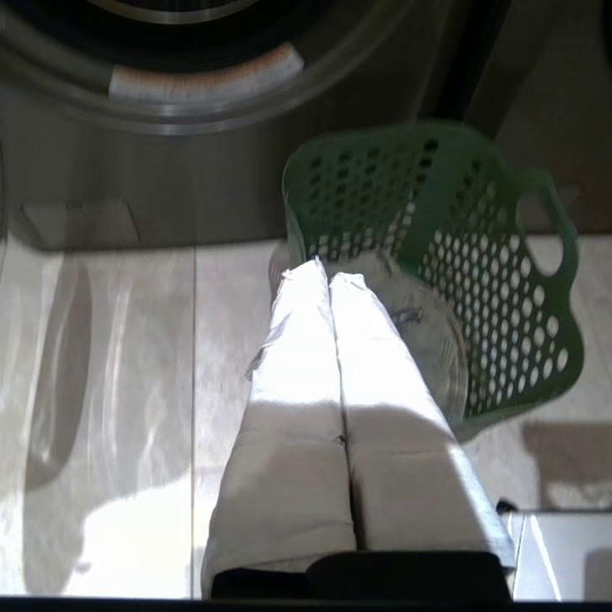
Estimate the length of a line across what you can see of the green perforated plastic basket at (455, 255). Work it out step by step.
Actual span ≈ 39.8 cm
Edges: (338, 133), (576, 381)
Span in the image = √((576 - 338)² + (381 - 133)²) = 344 px
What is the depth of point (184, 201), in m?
0.852
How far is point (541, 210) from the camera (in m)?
0.910
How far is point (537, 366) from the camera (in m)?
0.645
